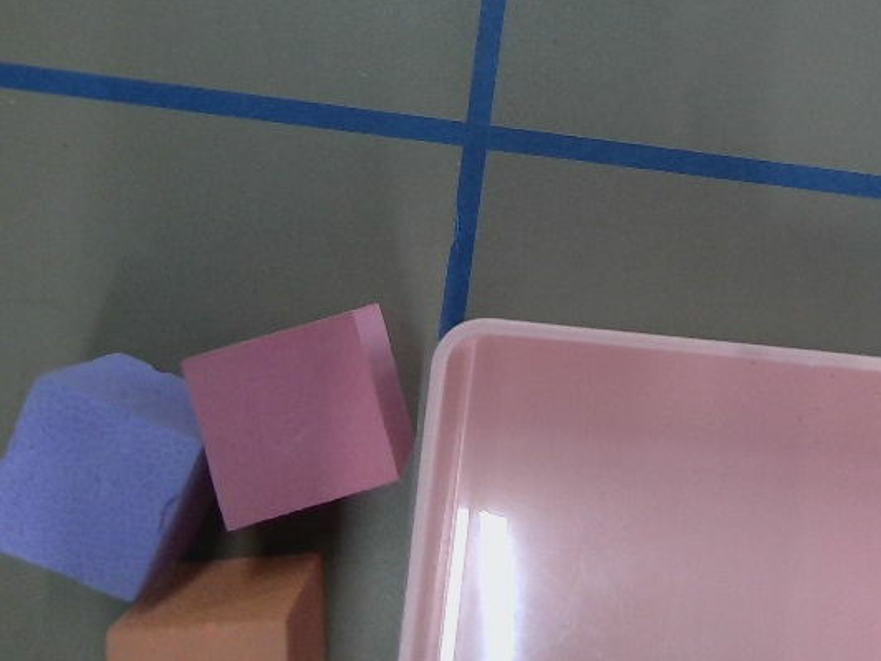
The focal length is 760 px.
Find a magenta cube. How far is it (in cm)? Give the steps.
Location: (300, 406)
Opposite edges: (278, 331), (326, 500)
Size in pixels = √((326 − 278)² + (500 − 331)²) = 176 px
Real size ≈ 6.0 cm
Distance from the camera = focal length × real size / size in pixels = 760 × 6.0 / 176 = 25.9 cm
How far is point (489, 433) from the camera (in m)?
0.319
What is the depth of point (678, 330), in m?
0.326
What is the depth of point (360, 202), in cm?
31.7
